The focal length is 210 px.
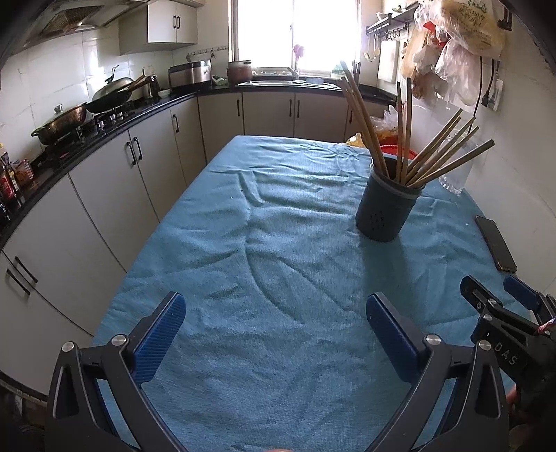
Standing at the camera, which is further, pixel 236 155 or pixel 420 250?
pixel 236 155

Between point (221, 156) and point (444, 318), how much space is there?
52.9cm

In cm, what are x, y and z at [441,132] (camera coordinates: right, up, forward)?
(22.7, 13.6, 20.4)

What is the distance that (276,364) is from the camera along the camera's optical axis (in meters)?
0.172

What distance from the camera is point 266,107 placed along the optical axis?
1307 millimetres

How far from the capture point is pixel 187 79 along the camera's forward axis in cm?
116.2

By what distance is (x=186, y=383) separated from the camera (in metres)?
0.149

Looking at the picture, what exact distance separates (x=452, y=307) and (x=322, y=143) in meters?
0.504

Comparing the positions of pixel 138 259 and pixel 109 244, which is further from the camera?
pixel 109 244

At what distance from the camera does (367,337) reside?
0.624ft

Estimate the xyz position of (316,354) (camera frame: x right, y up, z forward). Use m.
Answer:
(0.038, -0.118, 0.179)

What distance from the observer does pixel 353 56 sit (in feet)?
4.418

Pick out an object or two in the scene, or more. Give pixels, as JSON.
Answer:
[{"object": "window", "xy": [295, 35]}]

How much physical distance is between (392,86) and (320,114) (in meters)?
0.622

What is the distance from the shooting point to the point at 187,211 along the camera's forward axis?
0.324m

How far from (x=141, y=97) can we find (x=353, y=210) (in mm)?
1870

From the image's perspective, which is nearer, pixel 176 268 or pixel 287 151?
pixel 176 268

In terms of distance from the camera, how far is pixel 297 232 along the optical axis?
299 mm
